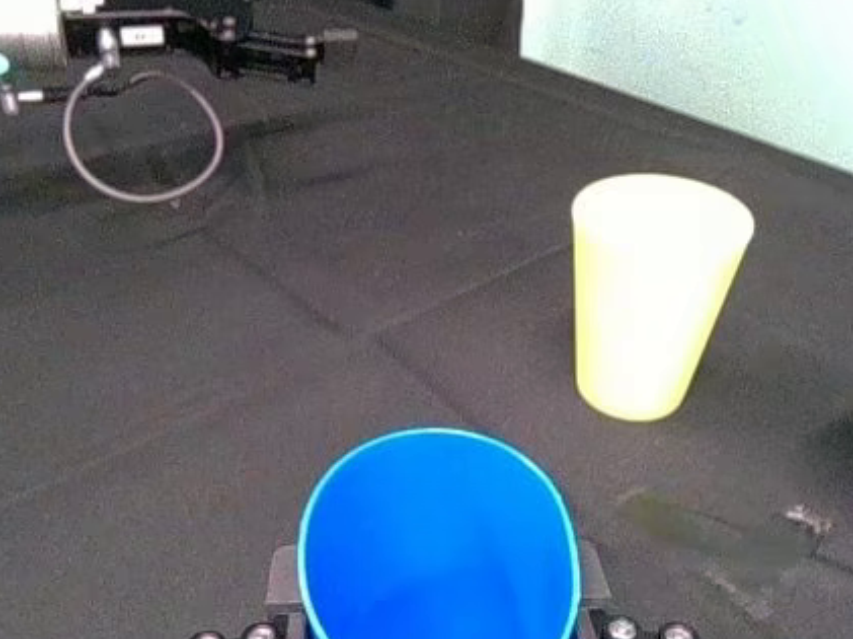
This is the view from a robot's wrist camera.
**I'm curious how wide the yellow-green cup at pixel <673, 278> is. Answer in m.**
Maybe 0.052 m.

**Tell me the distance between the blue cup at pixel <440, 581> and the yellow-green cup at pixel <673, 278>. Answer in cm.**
Approximately 13.7 cm.

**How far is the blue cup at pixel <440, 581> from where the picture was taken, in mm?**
194 mm or so.

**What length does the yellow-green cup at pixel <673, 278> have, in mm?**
96 mm.

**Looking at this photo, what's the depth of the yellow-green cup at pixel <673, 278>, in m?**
I'd estimate 0.269 m.

